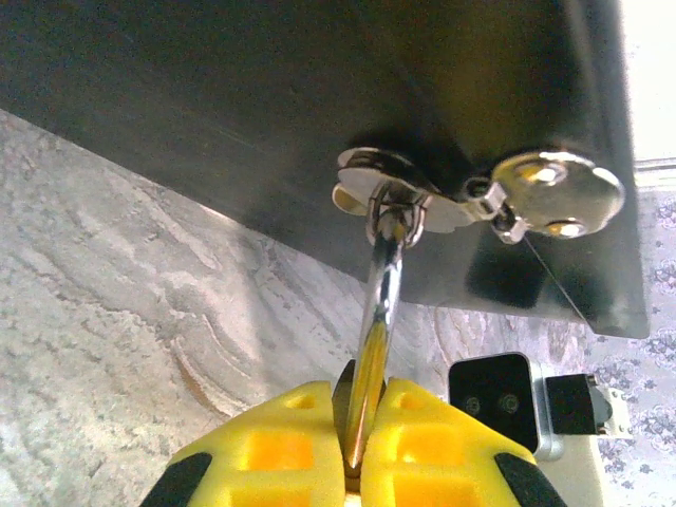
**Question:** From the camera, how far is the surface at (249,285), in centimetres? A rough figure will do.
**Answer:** ~11 centimetres.

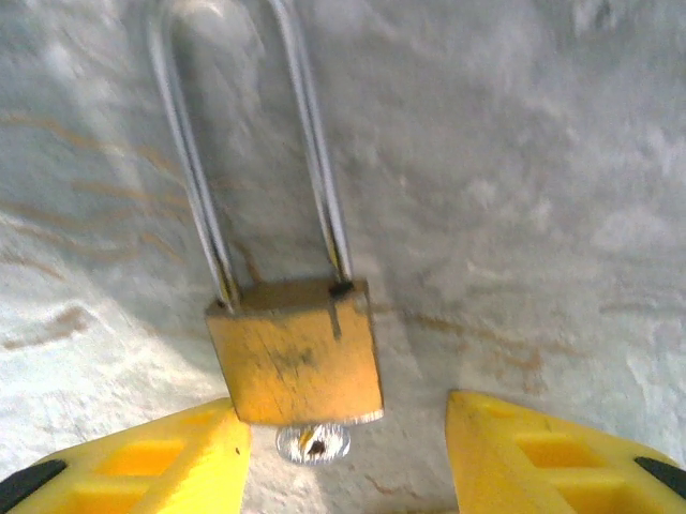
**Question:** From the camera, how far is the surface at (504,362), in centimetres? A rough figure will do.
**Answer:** ~9 centimetres.

